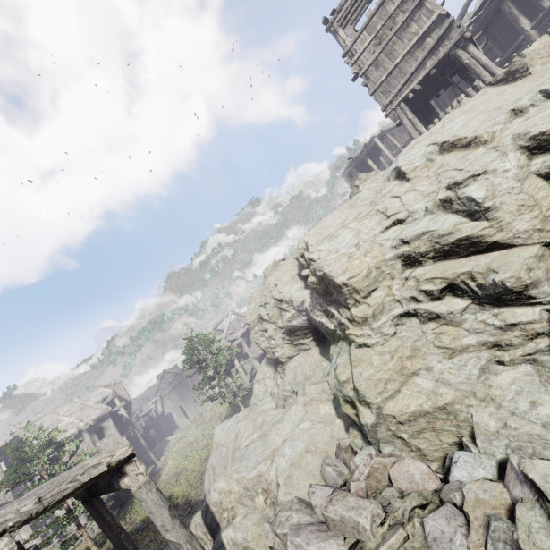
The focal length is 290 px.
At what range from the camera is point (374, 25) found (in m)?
12.9

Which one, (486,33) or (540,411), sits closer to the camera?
(540,411)

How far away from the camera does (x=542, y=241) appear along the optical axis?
507 cm

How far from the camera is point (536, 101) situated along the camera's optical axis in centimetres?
543

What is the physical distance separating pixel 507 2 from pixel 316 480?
22.1 metres

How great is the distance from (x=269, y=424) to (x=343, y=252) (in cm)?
796

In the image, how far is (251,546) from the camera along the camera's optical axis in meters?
6.84

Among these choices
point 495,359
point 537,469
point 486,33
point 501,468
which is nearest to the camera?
point 537,469

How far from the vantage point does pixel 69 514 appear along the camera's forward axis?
54.9 ft

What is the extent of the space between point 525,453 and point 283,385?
28.5ft

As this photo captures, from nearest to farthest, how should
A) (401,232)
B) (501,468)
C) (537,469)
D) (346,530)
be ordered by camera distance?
(537,469) < (501,468) < (346,530) < (401,232)

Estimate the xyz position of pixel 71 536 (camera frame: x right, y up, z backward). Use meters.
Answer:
(-16.72, -21.40, -23.47)

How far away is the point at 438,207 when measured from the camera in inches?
242

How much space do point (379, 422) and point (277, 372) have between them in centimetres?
909

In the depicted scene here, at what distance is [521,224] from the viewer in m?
5.15

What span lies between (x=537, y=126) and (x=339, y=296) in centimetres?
489

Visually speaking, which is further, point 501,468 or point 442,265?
point 442,265

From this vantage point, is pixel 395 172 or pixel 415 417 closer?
pixel 415 417

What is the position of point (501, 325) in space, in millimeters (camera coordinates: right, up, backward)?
(4034, -890, -5152)

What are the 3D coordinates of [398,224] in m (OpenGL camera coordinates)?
(2.93, 1.19, -6.82)

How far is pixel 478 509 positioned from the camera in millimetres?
3941

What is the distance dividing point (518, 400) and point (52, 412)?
1431 inches

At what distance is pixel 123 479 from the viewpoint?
620 cm
